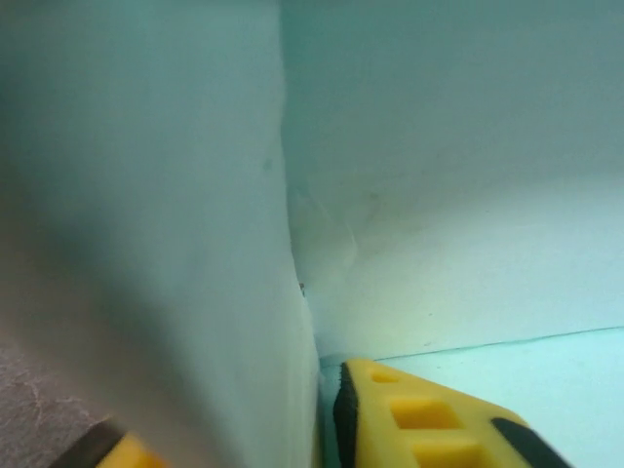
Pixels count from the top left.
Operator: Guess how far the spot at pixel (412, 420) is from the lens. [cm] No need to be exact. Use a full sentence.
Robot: From the lens, the spot at pixel (412, 420) is about 7 cm away.
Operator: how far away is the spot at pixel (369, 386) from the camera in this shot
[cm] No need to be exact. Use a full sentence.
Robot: From the lens, the spot at pixel (369, 386) is about 7 cm away.
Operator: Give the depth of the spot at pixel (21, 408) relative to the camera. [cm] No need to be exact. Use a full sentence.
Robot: The camera sees the spot at pixel (21, 408) at a depth of 10 cm.
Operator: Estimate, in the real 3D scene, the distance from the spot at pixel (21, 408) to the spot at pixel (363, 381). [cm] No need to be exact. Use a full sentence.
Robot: The spot at pixel (363, 381) lies at a distance from the spot at pixel (21, 408) of about 9 cm.
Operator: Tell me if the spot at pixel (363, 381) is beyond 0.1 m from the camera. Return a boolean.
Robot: False
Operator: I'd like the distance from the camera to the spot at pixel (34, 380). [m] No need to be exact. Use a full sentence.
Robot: From the lens, the spot at pixel (34, 380) is about 0.10 m away.
